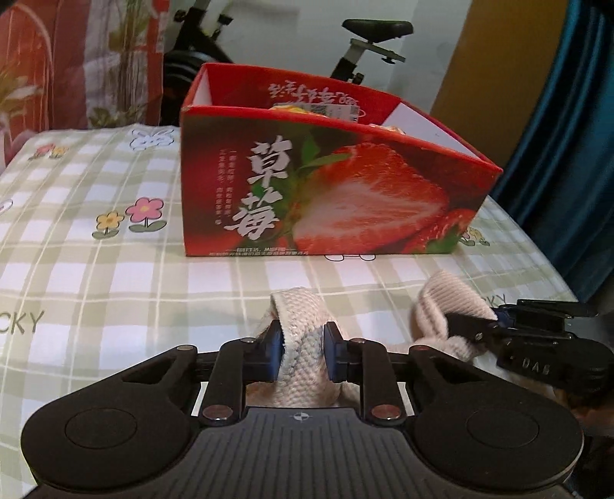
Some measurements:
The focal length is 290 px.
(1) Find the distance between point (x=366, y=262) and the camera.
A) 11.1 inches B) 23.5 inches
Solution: A
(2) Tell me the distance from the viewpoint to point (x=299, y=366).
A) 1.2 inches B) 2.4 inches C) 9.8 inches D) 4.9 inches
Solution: D
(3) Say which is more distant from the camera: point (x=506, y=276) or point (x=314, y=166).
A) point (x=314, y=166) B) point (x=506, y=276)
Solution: B
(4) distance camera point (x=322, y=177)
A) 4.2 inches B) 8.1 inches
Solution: B
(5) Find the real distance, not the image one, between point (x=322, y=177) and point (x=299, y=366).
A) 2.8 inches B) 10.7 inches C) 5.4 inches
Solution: C
